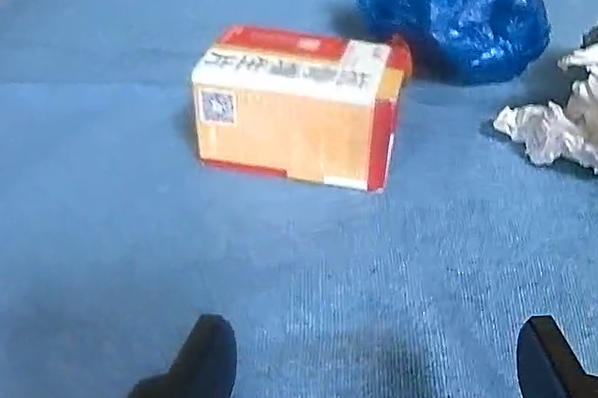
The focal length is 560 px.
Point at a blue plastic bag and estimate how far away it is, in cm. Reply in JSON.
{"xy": [465, 11], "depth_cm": 26.1}
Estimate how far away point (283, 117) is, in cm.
21.4
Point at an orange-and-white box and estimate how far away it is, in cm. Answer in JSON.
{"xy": [297, 108], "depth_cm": 21.1}
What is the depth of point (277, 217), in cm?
21.8
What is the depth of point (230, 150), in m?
0.228
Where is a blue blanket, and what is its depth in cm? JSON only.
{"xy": [281, 286], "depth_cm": 19.4}
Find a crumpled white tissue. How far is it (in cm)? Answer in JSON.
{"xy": [584, 112], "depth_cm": 22.4}
